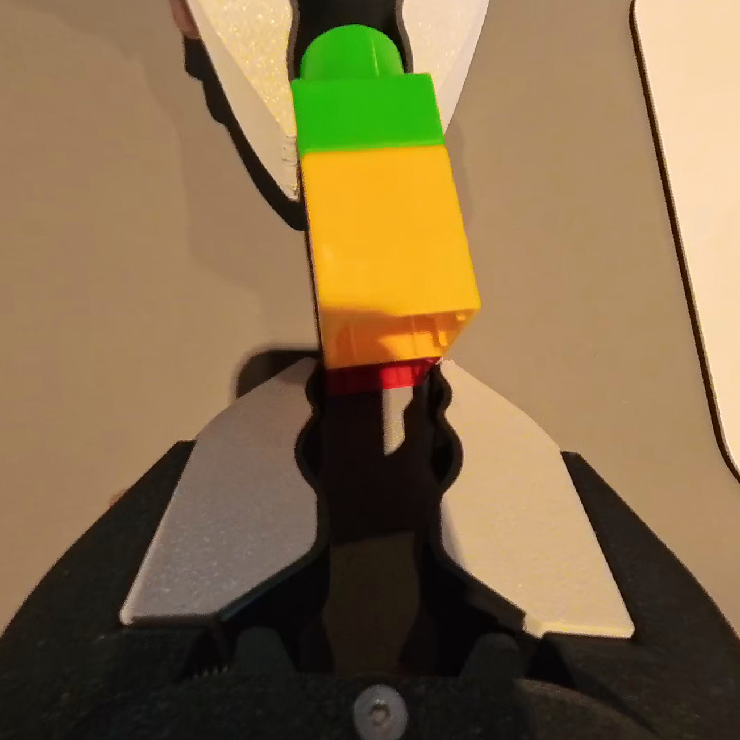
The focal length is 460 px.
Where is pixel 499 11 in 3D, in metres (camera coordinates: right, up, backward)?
(0.053, 0.144, -0.193)

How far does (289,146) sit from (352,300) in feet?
0.207

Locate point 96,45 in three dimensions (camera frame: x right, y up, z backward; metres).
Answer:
(-0.101, 0.119, -0.179)

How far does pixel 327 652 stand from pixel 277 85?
0.507ft

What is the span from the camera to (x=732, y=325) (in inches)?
6.27

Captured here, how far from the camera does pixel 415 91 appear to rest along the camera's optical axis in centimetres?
10.4

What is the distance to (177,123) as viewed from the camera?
172mm

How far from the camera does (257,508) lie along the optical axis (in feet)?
0.258

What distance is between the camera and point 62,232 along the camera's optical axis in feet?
0.522

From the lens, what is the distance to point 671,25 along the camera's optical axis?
191mm

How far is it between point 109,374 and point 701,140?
9.05 inches

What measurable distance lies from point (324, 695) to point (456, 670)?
0.100 meters

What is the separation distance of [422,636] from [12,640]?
106 millimetres

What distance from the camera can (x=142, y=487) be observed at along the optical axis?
0.268 ft

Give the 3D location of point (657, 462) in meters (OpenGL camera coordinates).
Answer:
(0.095, -0.032, -0.148)

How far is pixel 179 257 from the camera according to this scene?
0.522ft

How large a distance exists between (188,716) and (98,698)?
1.3 cm

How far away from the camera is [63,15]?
0.182 meters
